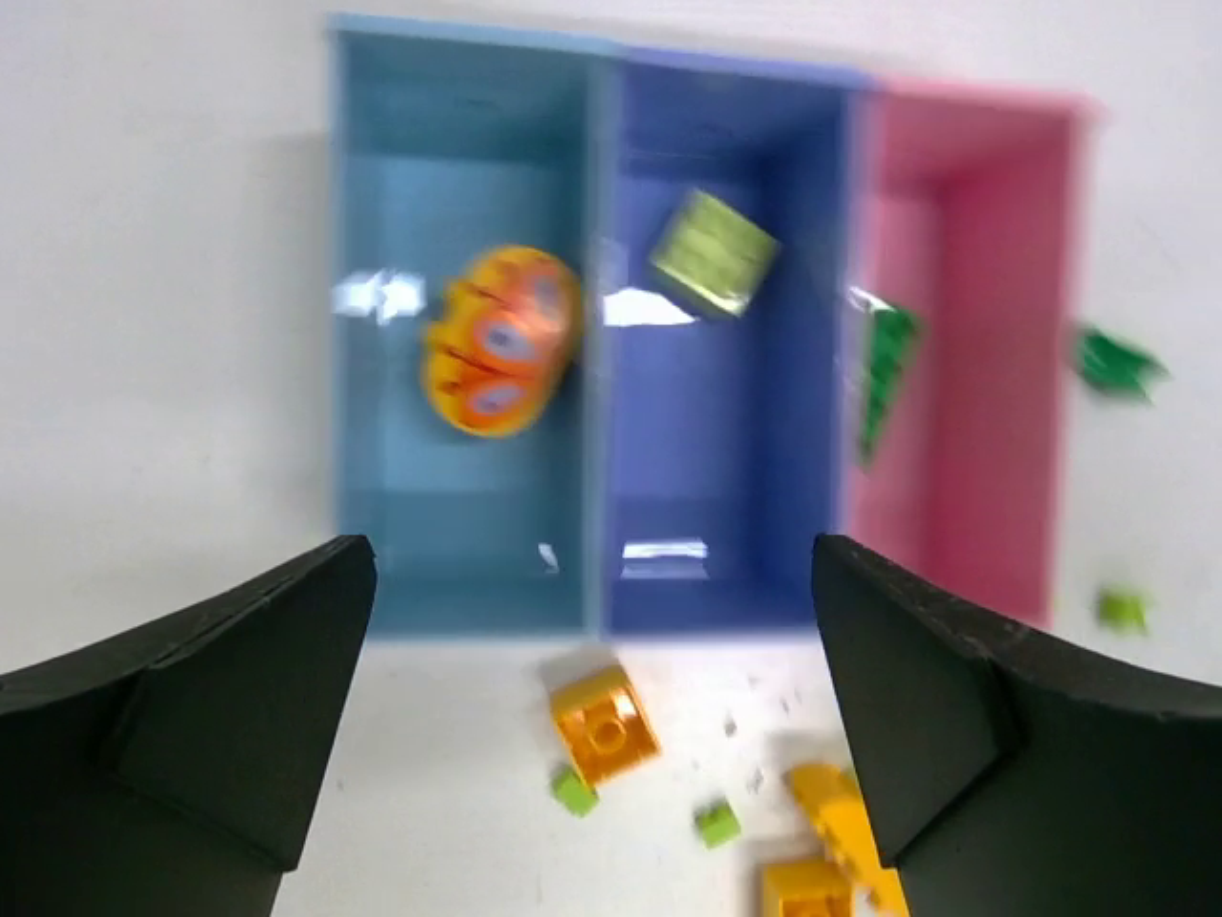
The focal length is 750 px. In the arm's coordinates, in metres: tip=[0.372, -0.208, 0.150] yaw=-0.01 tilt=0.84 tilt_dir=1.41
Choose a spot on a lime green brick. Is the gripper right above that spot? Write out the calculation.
Lime green brick: pixel (569, 791)
Where the gripper would land: (544, 491)
Offset right in the image ≈ 0.007 m
Offset up in the image ≈ -0.118 m
Image right, in the arm's axes = (cos(yaw), sin(yaw)) = (cos(-0.01), sin(-0.01)) = (1.000, -0.010)
Image up, in the arm's axes = (-sin(yaw), cos(yaw)) = (0.010, 1.000)
Move = offset right × image right + offset up × image up = 0.007 × (1.000, -0.010) + (-0.118) × (0.010, 1.000) = (0.006, -0.118) m
Target = tip + move = (0.372, -0.208) + (0.006, -0.118) = (0.378, -0.326) m
Distance to move = √(0.006² + (-0.118)²) = 0.118 m
Lined up (within 0.02 m)? 0.118 ≥ 0.02, so no
